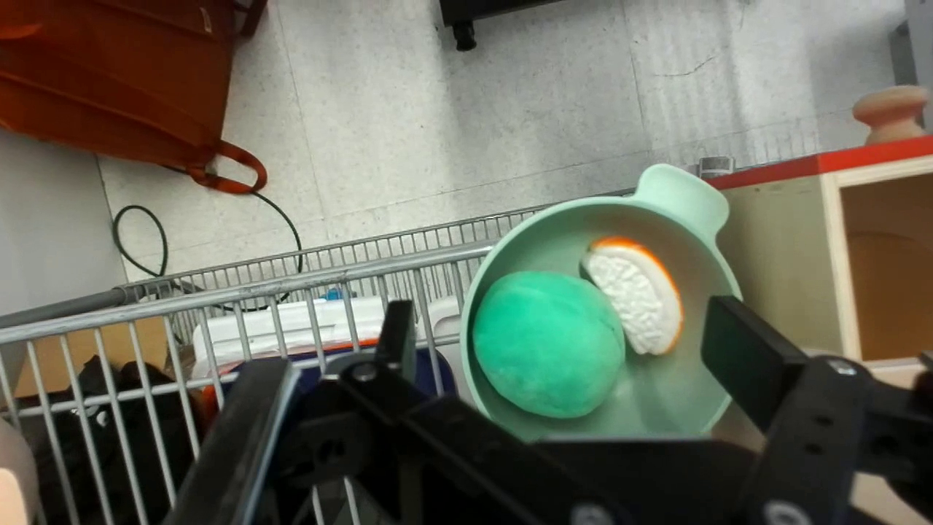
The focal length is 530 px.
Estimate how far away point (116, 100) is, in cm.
73.3
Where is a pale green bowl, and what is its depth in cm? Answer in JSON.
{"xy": [668, 399], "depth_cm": 24.3}
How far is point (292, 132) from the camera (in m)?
0.977
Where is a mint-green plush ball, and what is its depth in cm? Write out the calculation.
Position in the image: (549, 337)
Endpoints: (473, 324), (622, 362)
Size in pixels = √((622 − 473)² + (362 − 324)²) = 154 px
Physical size ≈ 6.3 cm
Depth = focal length × physical size / size in pixels = 530 × 6.3 / 154 = 21.7 cm
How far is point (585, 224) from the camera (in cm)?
23.7
